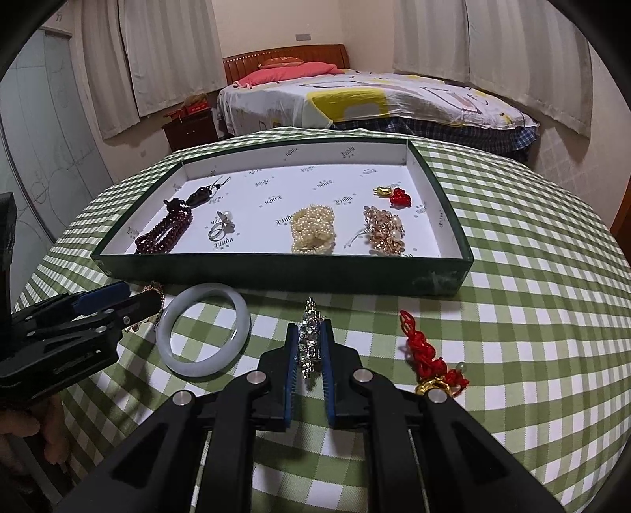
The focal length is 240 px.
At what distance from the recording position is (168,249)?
21.0 cm

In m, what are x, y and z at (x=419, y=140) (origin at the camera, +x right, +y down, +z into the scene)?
(0.227, -0.263, 0.400)

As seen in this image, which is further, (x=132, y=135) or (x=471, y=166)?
(x=132, y=135)

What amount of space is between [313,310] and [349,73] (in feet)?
8.159

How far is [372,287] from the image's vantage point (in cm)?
14.4

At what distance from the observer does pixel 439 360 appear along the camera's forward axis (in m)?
0.104

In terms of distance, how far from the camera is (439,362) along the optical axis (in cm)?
10.3

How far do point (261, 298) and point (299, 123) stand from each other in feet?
1.666

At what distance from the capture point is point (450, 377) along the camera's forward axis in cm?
9.7

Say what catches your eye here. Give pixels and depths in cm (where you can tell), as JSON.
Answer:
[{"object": "tray", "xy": [276, 272], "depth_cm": 14.6}, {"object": "gold ring", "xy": [430, 384]}, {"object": "pale jade bangle", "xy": [197, 368]}]

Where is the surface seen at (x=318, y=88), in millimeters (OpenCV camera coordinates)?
(30, -483, 510)

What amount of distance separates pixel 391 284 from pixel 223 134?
256.6 centimetres

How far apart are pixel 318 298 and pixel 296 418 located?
0.076 metres

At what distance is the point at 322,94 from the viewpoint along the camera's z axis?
45.5 cm

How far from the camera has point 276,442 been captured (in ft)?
0.320

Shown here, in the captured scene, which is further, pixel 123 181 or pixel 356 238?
pixel 123 181

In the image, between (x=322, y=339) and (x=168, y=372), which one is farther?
(x=168, y=372)

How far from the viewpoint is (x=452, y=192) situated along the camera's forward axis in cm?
22.4
